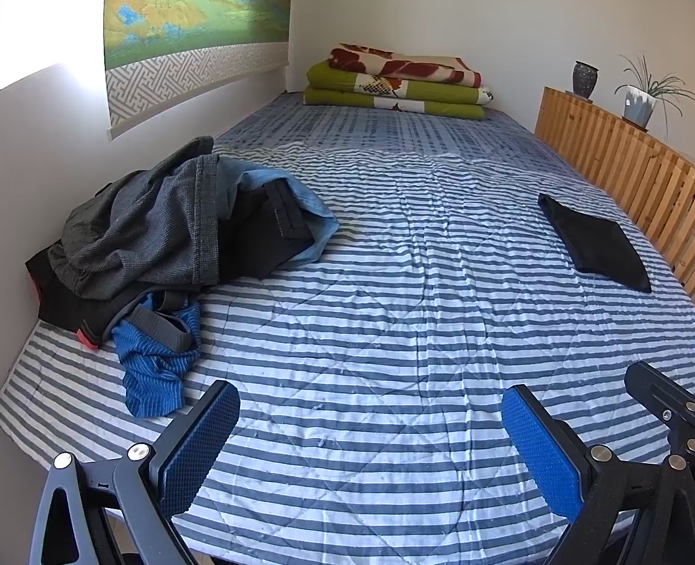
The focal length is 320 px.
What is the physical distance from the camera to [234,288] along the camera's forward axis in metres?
0.452

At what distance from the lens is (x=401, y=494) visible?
0.247 m

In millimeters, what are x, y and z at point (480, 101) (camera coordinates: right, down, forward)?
(620, -875, 1248)

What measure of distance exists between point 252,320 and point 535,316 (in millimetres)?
399

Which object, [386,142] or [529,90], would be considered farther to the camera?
[529,90]

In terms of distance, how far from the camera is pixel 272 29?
1205mm

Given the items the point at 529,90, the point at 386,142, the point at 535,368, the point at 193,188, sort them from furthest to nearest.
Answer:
the point at 529,90, the point at 386,142, the point at 193,188, the point at 535,368

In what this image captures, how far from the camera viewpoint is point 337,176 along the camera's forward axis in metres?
0.718

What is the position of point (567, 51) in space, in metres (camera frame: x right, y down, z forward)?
(1.358, -1.505, 1.248)

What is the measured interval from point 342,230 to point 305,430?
351mm

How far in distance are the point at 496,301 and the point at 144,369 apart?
0.481m

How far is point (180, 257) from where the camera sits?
384 mm

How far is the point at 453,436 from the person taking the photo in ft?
0.949

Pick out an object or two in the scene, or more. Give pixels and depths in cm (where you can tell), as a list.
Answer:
- blue-and-white striped quilt [370,300]: 43.4 cm
- wooden slatted rail [669,196]

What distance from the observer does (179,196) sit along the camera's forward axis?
14.98 inches

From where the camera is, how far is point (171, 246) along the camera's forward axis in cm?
37.7

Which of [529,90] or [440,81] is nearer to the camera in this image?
[440,81]

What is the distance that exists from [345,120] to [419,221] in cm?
82.6
